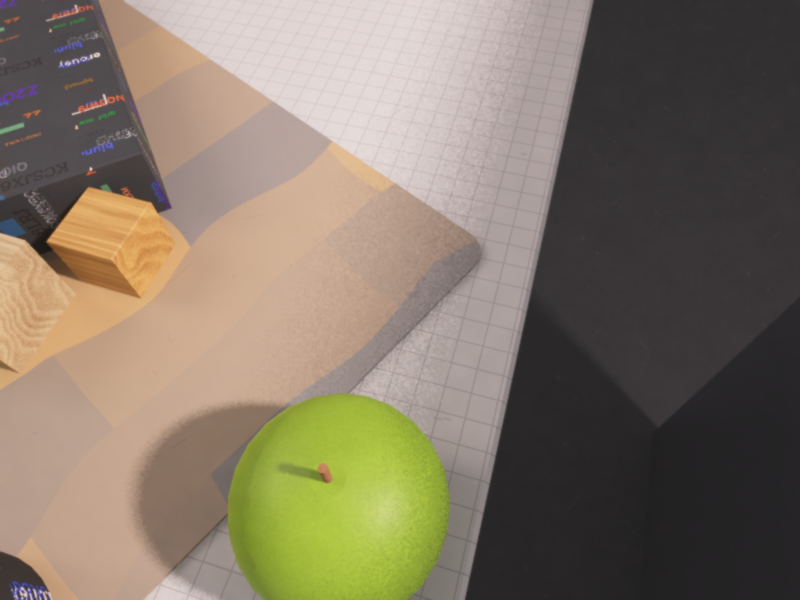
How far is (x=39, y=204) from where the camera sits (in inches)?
9.63

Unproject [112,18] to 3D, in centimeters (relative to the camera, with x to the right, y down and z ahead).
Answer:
(-17.1, -16.8, 35.4)

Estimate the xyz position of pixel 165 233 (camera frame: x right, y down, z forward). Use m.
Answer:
(-0.101, -0.029, 0.257)

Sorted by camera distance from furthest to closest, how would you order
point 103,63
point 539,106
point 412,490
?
1. point 539,106
2. point 103,63
3. point 412,490

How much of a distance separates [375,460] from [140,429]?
0.112 metres

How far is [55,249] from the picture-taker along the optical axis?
0.776ft

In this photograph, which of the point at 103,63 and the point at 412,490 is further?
the point at 103,63

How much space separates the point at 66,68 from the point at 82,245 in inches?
3.96

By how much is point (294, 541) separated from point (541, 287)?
92.8 centimetres

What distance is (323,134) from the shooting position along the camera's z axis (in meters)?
0.304

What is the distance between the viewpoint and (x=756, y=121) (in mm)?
1227

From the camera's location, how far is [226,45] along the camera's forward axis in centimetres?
34.2

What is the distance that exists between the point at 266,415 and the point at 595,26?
57.08 inches

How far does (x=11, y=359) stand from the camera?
230mm

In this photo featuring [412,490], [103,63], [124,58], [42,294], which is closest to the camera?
[412,490]

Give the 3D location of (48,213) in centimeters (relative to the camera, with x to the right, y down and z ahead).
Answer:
(-14.8, -3.6, 25.0)

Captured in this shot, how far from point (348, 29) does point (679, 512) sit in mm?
667

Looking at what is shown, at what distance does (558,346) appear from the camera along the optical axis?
38.38 inches

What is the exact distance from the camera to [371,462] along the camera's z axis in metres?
0.158

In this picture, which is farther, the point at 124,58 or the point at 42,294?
the point at 124,58

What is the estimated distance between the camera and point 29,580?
7.25 inches

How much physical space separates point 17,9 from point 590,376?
85.8 cm
